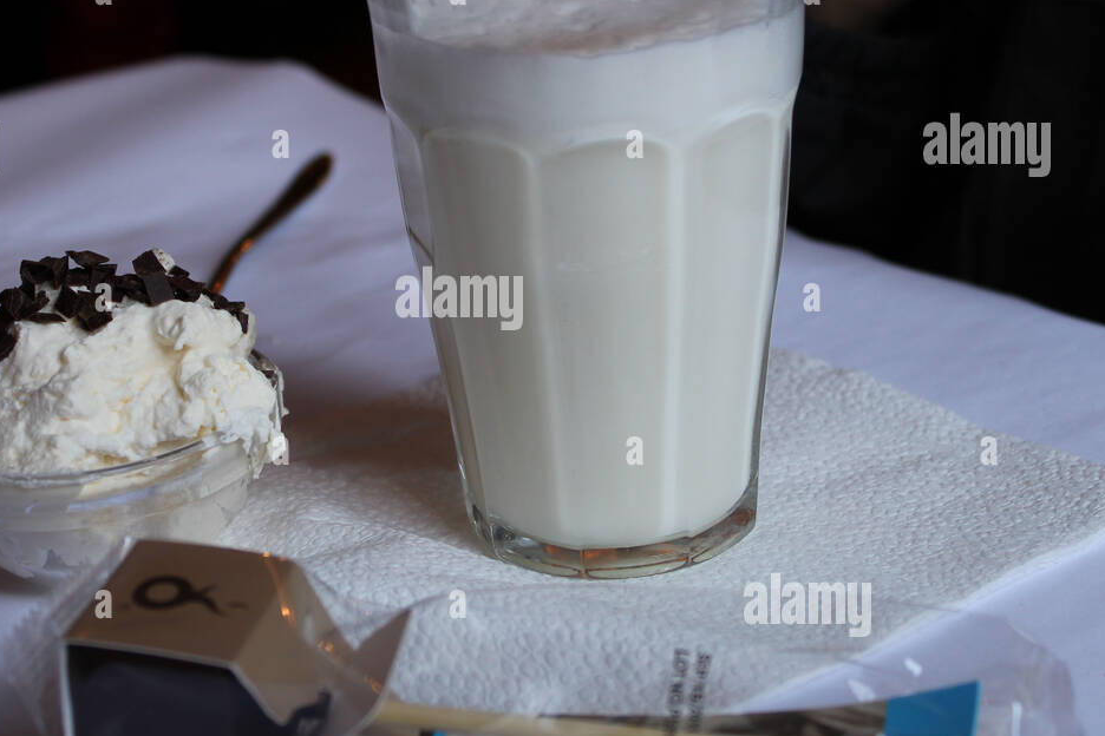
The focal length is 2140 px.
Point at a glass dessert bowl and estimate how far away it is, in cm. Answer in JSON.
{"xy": [96, 499], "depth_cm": 40.6}
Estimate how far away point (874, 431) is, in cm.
46.1
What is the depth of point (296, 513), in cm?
44.6
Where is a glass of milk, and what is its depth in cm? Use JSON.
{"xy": [597, 191], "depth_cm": 39.7}
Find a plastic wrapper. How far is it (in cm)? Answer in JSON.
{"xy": [642, 733], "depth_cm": 35.4}
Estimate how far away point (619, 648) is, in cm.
37.2
